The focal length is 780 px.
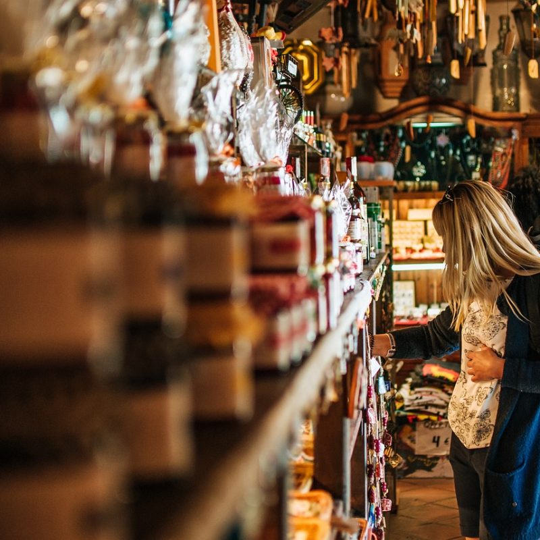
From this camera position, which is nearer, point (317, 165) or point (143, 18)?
point (143, 18)

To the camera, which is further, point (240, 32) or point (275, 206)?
point (240, 32)

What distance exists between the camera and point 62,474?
1.44 ft

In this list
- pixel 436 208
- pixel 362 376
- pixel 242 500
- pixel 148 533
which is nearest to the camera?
pixel 148 533

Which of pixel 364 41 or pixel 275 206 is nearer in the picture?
pixel 275 206

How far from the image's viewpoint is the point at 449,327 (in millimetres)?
3299

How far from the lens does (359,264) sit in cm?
248

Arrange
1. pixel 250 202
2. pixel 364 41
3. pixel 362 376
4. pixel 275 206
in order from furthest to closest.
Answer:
pixel 364 41 → pixel 362 376 → pixel 275 206 → pixel 250 202

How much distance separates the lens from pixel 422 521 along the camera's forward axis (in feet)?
16.0

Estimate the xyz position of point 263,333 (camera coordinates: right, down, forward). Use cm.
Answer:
(-1, 7, 83)

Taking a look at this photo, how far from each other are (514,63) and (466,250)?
476cm

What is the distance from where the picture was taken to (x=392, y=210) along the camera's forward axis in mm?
5156

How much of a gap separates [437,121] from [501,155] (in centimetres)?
67

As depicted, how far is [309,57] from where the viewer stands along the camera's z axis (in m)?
5.11

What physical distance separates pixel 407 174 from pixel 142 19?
6.39 metres

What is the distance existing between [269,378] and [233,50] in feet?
3.22

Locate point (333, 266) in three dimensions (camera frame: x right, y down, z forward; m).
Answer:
(0.10, 0.00, 1.24)

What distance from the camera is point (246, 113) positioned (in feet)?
5.25

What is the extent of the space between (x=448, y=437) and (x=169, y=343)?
17.7 ft

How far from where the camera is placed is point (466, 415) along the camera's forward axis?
2.93m

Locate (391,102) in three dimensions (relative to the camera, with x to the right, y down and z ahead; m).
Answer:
(1.13, -1.55, 7.18)

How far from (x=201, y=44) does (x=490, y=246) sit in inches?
70.5

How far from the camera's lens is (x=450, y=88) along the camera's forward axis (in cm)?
709
